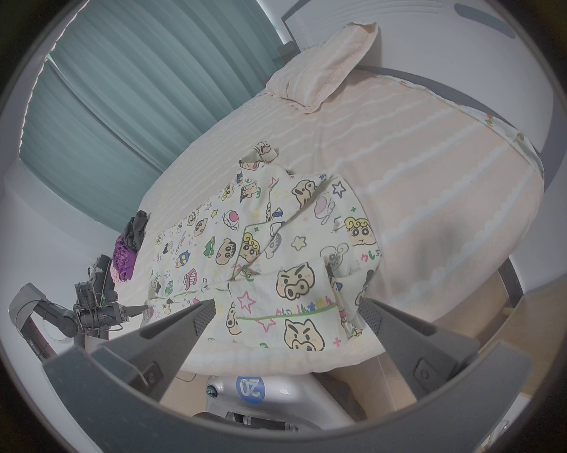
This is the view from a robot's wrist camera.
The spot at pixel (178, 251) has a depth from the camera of 38 centimetres.
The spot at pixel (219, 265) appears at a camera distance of 27 centimetres.
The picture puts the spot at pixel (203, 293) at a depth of 24 centimetres.
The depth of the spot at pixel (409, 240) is 16 centimetres.
